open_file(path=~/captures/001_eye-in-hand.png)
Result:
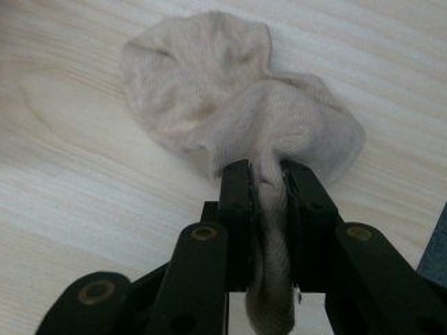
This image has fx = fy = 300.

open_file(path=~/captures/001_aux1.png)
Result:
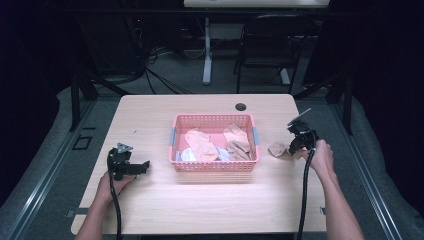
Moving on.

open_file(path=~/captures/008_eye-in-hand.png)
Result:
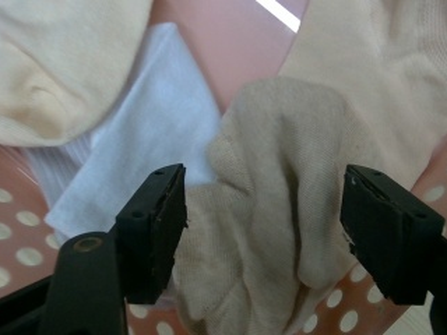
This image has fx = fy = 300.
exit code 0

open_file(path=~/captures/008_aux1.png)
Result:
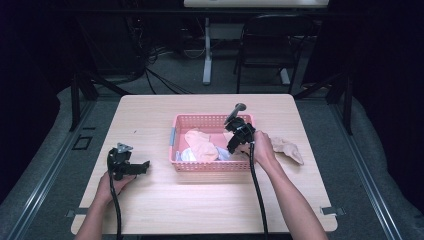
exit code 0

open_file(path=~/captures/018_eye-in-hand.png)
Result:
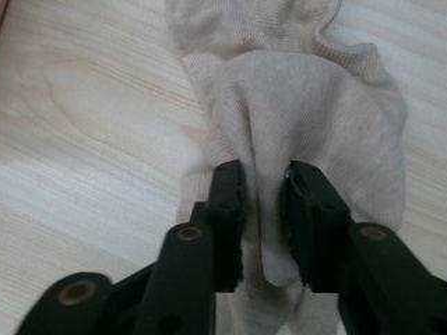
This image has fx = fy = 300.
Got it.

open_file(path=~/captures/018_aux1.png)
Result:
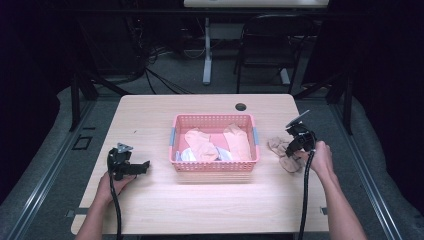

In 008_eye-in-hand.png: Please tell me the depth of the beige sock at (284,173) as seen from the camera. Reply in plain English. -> The picture puts the beige sock at (284,173) at a depth of 11.2 centimeters.
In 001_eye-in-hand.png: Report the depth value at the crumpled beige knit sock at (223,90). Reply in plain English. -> Seen from the camera, the crumpled beige knit sock at (223,90) lies at a depth of 12.5 centimeters.
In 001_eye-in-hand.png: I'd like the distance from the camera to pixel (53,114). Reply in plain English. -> Looking through the camera, pixel (53,114) is about 14.7 centimeters away.
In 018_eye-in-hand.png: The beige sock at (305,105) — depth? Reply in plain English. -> The camera sees the beige sock at (305,105) at a depth of 10.2 centimeters.
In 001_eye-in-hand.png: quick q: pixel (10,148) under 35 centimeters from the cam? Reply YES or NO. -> YES
